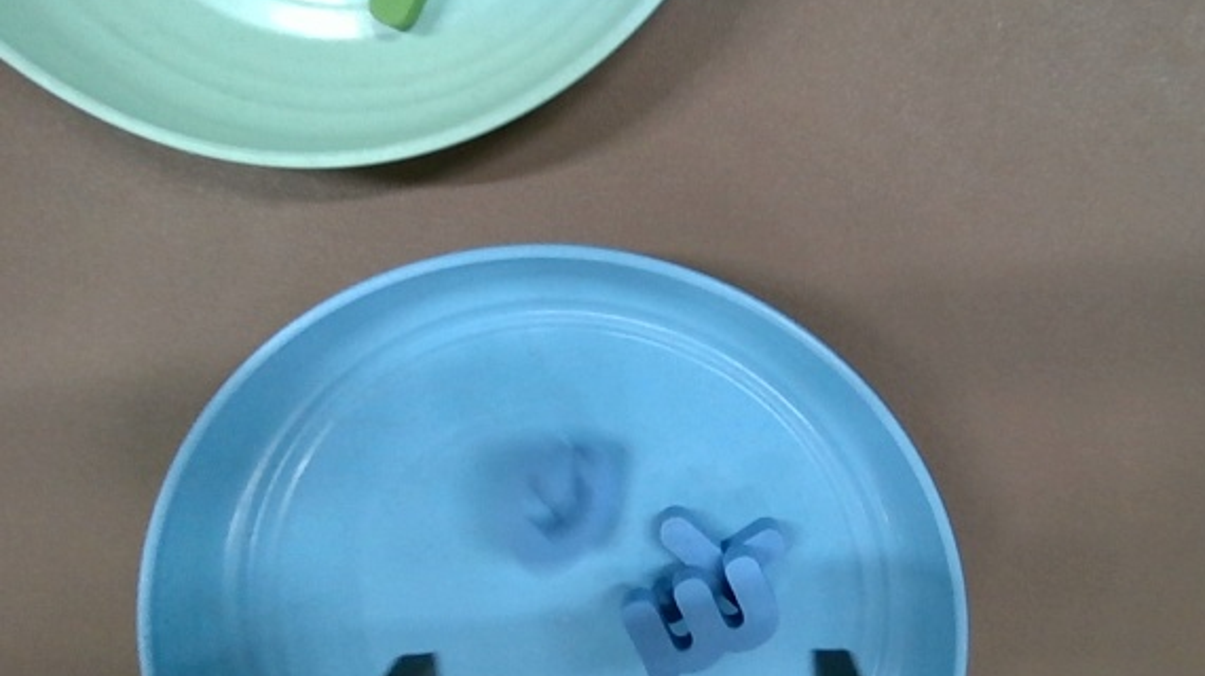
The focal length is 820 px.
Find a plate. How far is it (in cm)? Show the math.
Pixel: (326, 541)
Edges: (144, 565), (958, 565)
Size in the image = 958 − 144 = 814 px
Physical size ≈ 19.4 cm
Distance = focal length × physical size ÷ size in the image = 820 × 19.4 ÷ 814 = 19.5 cm
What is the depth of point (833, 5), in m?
0.197
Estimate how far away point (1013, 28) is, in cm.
19.8
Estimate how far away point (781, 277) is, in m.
0.209
